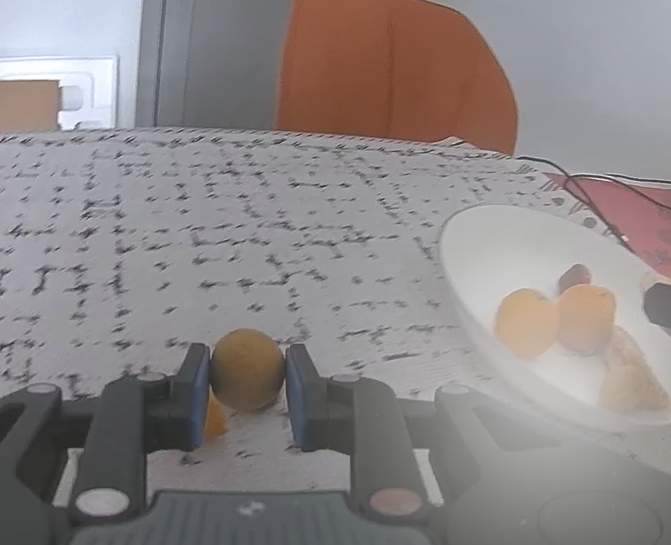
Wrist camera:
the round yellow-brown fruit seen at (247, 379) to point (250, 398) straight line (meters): 0.006
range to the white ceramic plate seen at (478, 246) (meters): 0.313
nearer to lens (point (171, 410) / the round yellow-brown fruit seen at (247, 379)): point (171, 410)
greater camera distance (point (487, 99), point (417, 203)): point (487, 99)
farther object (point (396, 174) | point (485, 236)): point (396, 174)
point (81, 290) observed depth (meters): 0.229
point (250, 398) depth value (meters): 0.134
